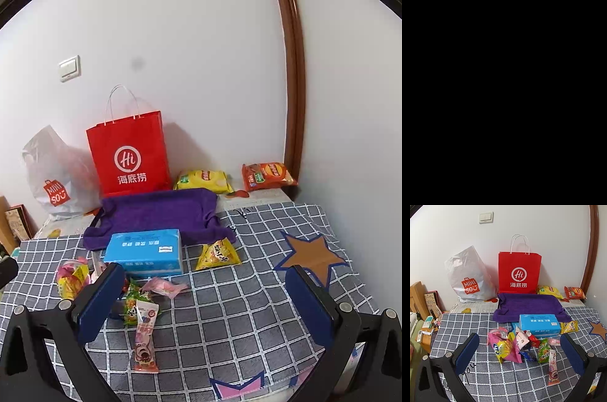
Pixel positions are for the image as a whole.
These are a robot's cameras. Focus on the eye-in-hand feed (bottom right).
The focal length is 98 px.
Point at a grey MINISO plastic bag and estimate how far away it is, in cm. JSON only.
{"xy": [469, 278], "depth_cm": 43.5}
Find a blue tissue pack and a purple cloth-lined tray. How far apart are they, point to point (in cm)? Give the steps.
Blue tissue pack: at (539, 326), depth ≈ 34.7 cm
Purple cloth-lined tray: at (529, 307), depth ≈ 52.9 cm
Gap across the image ≈ 6.9 cm
Depth gap = 52.9 - 34.7 = 18.2 cm
Straight-line distance = √(gap across the image² + depth gap²) = √(6.9² + 18.2²) = 19.5 cm
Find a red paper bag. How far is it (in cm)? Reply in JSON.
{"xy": [519, 273], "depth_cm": 50.9}
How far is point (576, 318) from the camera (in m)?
0.467
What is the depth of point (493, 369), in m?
0.245
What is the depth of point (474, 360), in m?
0.260
